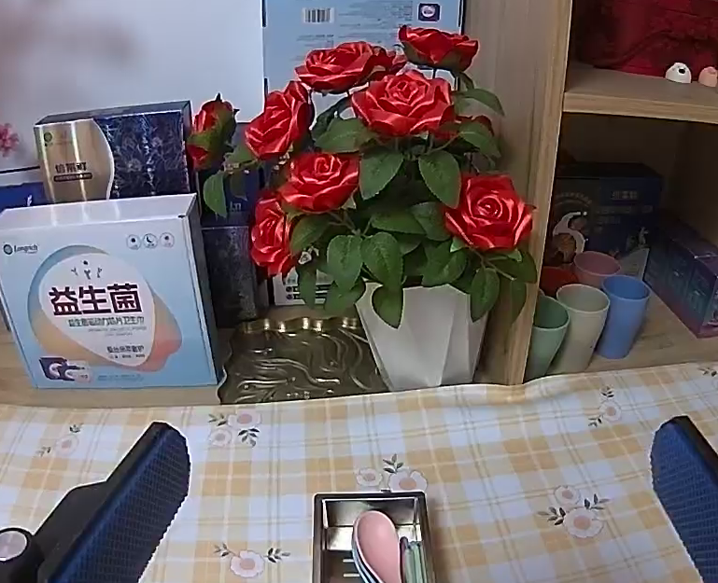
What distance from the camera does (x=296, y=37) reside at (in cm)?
71.1

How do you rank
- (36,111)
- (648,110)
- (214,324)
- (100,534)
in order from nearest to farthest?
(100,534) < (648,110) < (214,324) < (36,111)

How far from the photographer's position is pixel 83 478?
1.770ft

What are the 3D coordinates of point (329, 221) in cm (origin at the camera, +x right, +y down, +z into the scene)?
(-2.7, -6.2, 50.6)

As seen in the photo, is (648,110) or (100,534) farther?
(648,110)

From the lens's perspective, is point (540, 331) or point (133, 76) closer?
point (540, 331)

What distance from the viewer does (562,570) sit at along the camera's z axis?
444 millimetres

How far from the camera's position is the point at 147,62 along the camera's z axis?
2.570ft

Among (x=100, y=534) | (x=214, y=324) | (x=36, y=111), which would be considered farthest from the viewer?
(x=36, y=111)

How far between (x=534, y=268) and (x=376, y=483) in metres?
0.264

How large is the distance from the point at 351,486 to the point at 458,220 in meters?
0.280

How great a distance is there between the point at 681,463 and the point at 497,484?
478mm

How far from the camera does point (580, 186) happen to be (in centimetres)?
76.2

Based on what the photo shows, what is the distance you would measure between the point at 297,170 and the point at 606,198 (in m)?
0.578

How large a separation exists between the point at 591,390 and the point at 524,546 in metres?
0.247

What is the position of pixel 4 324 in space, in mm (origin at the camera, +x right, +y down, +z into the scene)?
(-602, 63, 838)

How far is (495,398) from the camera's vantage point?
639mm

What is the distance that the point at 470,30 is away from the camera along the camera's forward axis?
69.3cm

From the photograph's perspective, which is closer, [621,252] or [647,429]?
[647,429]

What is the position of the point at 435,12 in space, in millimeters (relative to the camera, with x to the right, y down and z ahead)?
(98, -375, 704)

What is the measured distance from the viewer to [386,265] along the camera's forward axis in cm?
46.3

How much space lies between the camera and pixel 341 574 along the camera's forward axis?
1.493ft

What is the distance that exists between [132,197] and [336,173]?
382 mm
